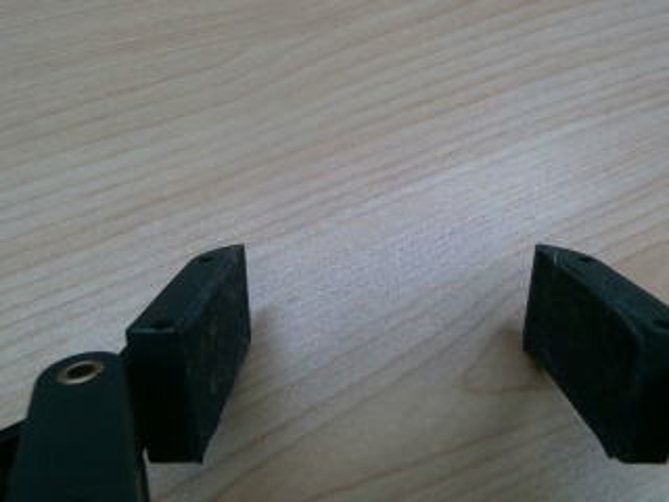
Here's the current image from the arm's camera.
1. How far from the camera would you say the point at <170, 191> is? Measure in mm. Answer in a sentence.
The distance from the camera to the point at <170, 191> is 128 millimeters.
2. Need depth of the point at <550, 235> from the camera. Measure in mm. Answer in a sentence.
The point at <550, 235> sits 120 millimeters from the camera.
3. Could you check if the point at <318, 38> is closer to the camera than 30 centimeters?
yes
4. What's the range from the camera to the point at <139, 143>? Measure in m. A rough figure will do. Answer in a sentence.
Measured from the camera, the point at <139, 143> is 0.14 meters away.
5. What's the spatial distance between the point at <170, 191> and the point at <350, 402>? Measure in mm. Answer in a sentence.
A string stretched from the point at <170, 191> to the point at <350, 402> would measure 76 millimeters.
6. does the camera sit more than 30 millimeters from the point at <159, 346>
yes
